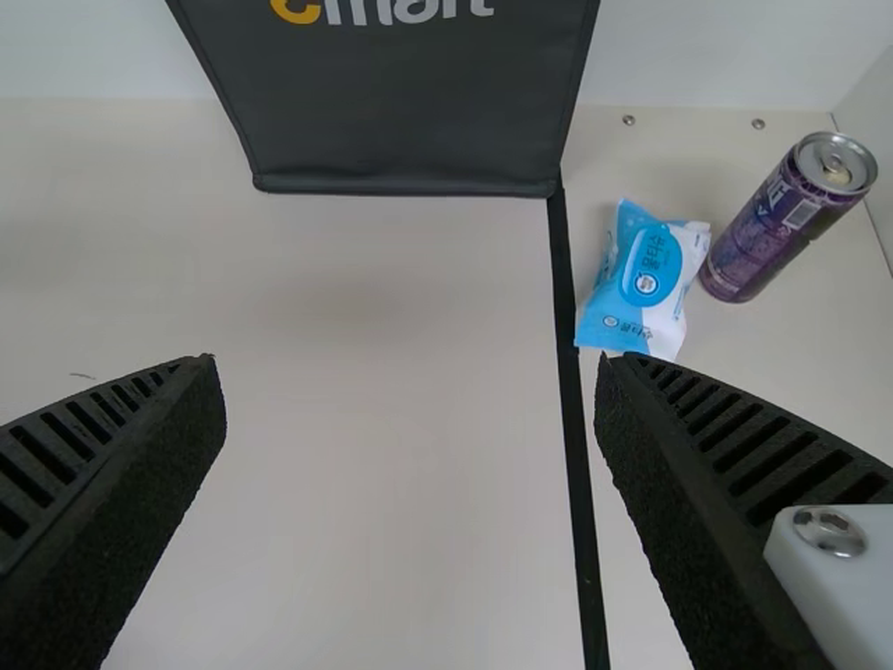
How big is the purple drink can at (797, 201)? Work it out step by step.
Real size: about 15.7 cm
Edges: (708, 291), (857, 142)
Size in pixels = sqrt((857 - 708)^2 + (291 - 142)^2) = 211 px
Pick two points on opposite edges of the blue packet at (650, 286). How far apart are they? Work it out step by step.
Real size: about 7.0 cm
Edges: (600, 272), (685, 296)
Size in pixels = sqrt((685 - 600)^2 + (296 - 272)^2) = 88 px
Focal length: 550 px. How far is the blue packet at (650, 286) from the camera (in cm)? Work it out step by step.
Depth = focal length * real size / size in pixels = 550 * 7.0 / 88 = 43.8 cm
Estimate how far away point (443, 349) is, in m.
0.469
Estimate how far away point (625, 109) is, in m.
0.594
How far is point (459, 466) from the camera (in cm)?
42.7
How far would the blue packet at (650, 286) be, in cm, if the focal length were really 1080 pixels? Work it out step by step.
Depth = focal length * real size / size in pixels = 1080 * 7.0 / 88 = 85.9 cm
